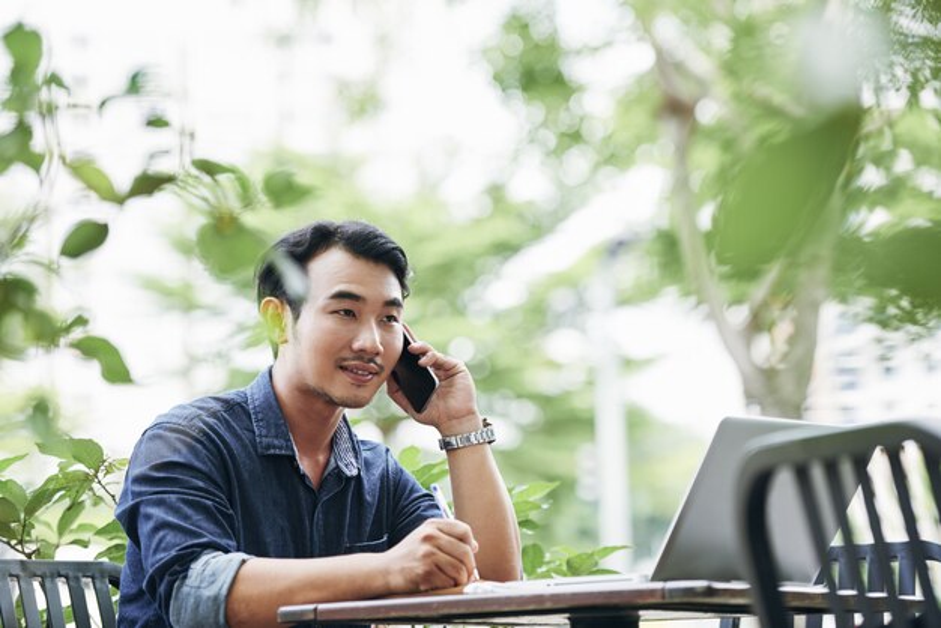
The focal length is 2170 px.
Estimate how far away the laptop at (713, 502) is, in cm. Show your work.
Edges: (652, 570), (816, 570)
Actual span: about 16.3 cm
Apparent span = 816 - 652 = 164 px
Depth = focal length * actual span / apparent span = 2170 * 16.3 / 164 = 215.7 cm
